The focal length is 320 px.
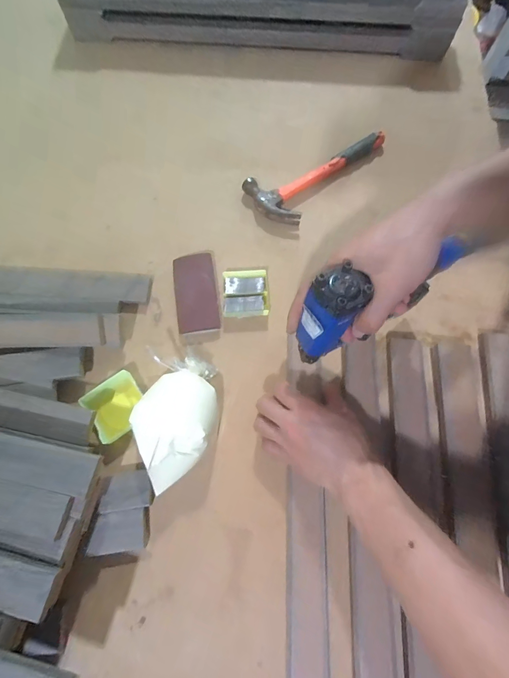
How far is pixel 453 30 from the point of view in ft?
1.81

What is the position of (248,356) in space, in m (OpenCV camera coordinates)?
(-0.009, 0.024, 0.438)

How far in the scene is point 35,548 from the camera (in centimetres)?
30.9

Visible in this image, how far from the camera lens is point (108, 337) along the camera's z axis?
1.345 ft

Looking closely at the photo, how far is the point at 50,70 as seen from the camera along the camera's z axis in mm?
624

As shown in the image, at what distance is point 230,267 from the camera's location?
1.552 ft

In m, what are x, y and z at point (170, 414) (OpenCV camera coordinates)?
(-0.095, 0.086, 0.363)

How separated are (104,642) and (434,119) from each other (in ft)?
2.91

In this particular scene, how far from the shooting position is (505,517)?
0.35 meters

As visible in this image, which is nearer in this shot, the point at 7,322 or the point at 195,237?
the point at 7,322

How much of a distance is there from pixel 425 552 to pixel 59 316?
1.518ft

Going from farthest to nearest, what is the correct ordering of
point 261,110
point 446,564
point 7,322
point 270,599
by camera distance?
1. point 261,110
2. point 7,322
3. point 270,599
4. point 446,564

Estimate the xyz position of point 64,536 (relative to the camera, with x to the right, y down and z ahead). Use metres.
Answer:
(-0.183, 0.191, 0.311)

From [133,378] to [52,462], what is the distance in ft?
0.41

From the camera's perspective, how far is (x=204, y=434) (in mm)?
354

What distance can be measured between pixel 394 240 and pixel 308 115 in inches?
18.63

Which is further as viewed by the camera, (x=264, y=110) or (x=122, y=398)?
(x=264, y=110)

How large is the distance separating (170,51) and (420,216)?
65.8 centimetres

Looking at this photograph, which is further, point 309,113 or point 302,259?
point 309,113

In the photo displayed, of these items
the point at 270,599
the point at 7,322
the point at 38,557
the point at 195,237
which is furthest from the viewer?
the point at 195,237

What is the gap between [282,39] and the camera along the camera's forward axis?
1.959 ft

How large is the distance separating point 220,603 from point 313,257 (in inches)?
17.61

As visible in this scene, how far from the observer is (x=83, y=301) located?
17.20 inches
